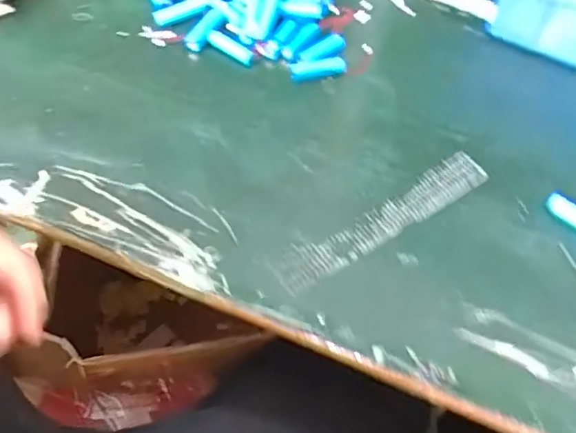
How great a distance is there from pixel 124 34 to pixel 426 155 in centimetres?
31.6

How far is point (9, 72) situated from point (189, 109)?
0.562ft

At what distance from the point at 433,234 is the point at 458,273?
36 millimetres

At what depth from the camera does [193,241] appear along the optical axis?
1.335 feet

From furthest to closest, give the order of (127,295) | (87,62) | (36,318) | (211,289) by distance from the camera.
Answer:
(127,295) > (87,62) > (211,289) > (36,318)

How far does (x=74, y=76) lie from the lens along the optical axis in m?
0.496

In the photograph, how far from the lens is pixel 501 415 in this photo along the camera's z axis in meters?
0.349

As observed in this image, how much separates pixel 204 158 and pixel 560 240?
11.73 inches

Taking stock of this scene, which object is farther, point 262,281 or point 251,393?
point 251,393

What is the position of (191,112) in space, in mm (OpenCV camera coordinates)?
(-85, -92, 484)

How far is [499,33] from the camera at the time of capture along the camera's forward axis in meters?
0.546

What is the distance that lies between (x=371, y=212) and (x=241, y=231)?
0.340 ft

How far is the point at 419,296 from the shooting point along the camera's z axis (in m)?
0.392

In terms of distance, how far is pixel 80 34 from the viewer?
53.6 centimetres

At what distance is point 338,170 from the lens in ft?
1.502

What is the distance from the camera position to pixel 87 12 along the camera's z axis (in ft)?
1.818

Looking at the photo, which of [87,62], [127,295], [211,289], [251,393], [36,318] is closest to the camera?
[36,318]

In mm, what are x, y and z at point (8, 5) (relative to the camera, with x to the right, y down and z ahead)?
(-276, -208, 541)

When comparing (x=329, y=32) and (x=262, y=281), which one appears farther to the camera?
(x=329, y=32)

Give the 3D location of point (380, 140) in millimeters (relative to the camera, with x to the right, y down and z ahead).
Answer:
(81, -66, 478)

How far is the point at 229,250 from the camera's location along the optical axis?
1.331 feet

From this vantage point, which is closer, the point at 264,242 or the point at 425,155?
the point at 264,242

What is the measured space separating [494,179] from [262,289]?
0.721ft
